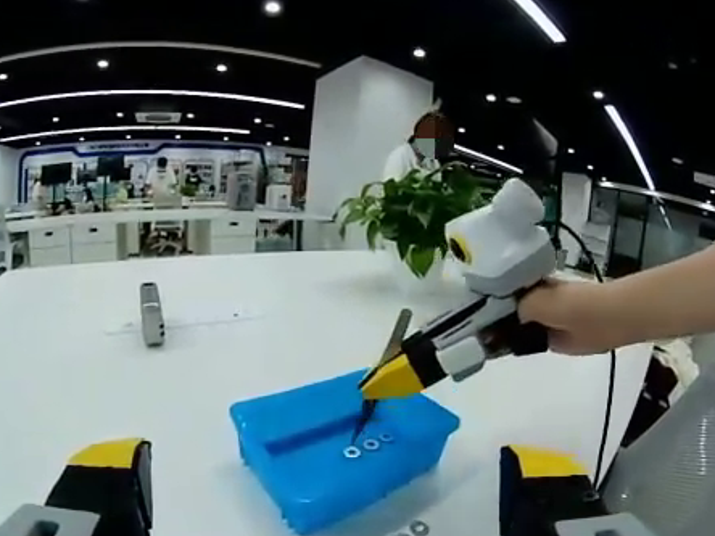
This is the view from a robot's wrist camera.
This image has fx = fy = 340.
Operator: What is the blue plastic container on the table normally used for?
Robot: Holding or storing small items
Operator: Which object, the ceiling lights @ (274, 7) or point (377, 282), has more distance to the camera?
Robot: the ceiling lights @ (274, 7)
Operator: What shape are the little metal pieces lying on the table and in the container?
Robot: Round rings with a hole
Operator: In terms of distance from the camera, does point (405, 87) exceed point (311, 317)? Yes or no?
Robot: yes
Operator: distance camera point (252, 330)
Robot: around 20.9 inches
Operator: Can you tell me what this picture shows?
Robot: In an office-like room, a hand holds a white, black and yellow gripper device over a blue plastic bin on a white table, with a leafy green plant and people in the background.
